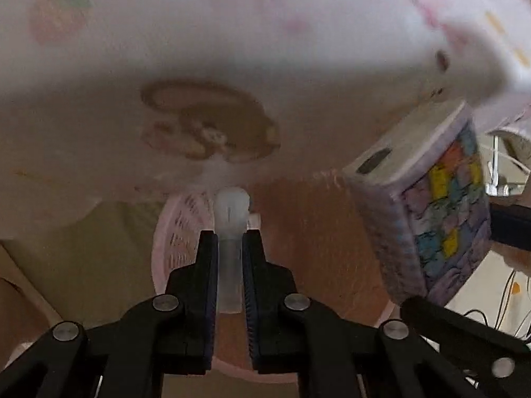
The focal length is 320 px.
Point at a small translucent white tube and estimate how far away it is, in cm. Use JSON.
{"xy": [232, 203], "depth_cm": 13.2}
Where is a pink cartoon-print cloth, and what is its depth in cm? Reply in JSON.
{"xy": [69, 37], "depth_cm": 8.2}
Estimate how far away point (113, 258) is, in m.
0.45
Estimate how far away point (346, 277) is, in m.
0.36
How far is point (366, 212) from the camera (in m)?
0.09
